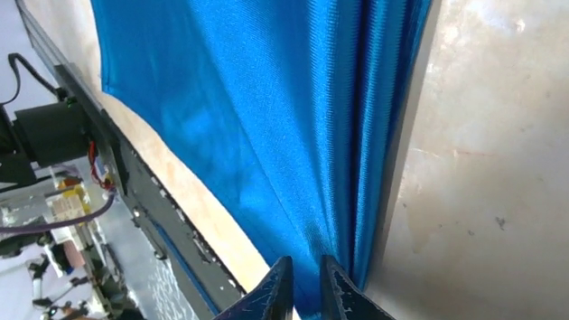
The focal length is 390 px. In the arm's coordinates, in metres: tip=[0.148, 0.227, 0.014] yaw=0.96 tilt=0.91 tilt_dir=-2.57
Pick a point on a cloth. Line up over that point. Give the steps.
Cloth: at (260, 72)
Where the gripper would land: (313, 259)
Offset right in the image ≈ -0.029 m
Offset up in the image ≈ 0.064 m
Image right, in the arm's axes = (cos(yaw), sin(yaw)) = (cos(0.96), sin(0.96)) = (0.574, 0.819)
Image up, in the arm's axes = (-sin(yaw), cos(yaw)) = (-0.819, 0.574)
Move = offset right · image right + offset up · image up = -0.029 · (0.574, 0.819) + 0.064 · (-0.819, 0.574) = (-0.069, 0.013) m
New position = tip + move = (0.148, 0.227) + (-0.069, 0.013) = (0.079, 0.240) m
Length of the move = √((-0.069)² + 0.013²) = 0.070 m
Lined up already (within 0.02 m)? 0.070 ≥ 0.02, so no
